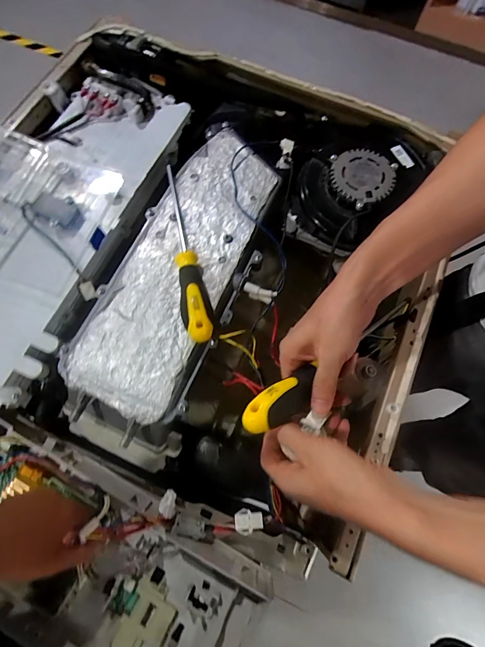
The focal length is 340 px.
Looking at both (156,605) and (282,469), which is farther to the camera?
(156,605)

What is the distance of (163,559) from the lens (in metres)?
0.377

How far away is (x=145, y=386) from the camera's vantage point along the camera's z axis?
1.144 feet

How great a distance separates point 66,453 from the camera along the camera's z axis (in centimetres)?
40.0

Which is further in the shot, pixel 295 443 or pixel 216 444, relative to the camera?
pixel 216 444

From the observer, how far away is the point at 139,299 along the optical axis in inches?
14.72

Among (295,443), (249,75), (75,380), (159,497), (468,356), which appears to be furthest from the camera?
(249,75)

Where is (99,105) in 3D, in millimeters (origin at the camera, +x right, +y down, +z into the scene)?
(-185, -282, 439)

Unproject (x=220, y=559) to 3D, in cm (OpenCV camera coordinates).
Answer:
(-2.3, 25.1, 36.2)

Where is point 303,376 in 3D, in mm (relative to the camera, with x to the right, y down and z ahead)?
(56, 49, 313)

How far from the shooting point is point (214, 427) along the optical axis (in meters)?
0.442

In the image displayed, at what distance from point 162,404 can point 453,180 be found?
0.331 meters

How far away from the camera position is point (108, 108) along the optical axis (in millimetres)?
443

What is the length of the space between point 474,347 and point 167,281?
0.384 m

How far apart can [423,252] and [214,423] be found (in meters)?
0.310

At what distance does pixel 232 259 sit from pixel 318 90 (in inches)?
11.57

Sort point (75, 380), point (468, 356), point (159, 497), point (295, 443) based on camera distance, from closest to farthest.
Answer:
point (295, 443) → point (75, 380) → point (159, 497) → point (468, 356)

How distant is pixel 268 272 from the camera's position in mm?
505

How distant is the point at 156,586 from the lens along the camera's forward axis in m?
0.360

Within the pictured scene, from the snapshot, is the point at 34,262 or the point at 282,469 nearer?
the point at 282,469

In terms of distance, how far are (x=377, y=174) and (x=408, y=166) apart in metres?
0.062

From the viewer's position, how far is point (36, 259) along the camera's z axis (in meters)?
0.377

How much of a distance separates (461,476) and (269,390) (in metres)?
0.502
